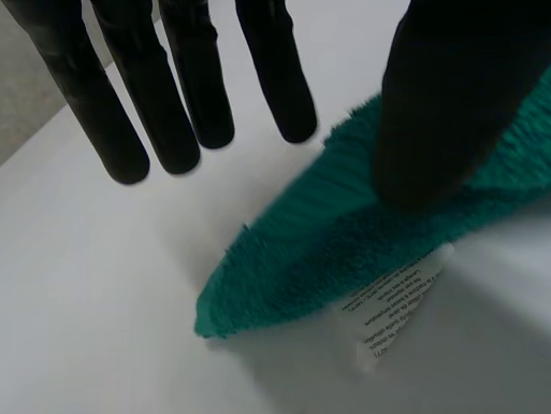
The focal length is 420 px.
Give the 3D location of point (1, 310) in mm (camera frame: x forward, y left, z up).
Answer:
(290, 196, -74)

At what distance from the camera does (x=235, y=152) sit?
25.8 centimetres

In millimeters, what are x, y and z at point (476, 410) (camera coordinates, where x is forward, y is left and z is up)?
(115, -53, -54)

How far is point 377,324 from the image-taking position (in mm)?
144

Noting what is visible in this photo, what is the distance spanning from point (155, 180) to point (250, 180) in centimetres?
9.1

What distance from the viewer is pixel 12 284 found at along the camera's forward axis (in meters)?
0.31

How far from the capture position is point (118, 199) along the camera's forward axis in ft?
0.99

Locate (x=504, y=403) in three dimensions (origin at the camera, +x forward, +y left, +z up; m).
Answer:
(0.113, -0.060, -0.051)

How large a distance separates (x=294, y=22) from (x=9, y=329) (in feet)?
1.00

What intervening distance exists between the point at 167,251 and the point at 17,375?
112mm

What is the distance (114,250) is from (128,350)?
0.08 m

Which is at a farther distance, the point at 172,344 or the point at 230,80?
the point at 230,80

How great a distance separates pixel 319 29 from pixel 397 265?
211 millimetres

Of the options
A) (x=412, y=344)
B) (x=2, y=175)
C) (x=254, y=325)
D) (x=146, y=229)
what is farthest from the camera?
(x=2, y=175)

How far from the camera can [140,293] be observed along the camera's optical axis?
0.727 feet

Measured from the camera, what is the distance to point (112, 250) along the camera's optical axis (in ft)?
0.86

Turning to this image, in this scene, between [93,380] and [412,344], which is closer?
[412,344]

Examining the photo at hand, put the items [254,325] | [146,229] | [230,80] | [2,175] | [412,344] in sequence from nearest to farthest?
[412,344] < [254,325] < [146,229] < [230,80] < [2,175]

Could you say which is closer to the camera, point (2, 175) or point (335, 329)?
point (335, 329)

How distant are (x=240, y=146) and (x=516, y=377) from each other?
7.36 inches

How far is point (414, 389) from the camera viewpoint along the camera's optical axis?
0.411ft

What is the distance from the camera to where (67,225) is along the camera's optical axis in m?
0.32

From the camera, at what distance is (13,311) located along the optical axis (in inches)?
11.01
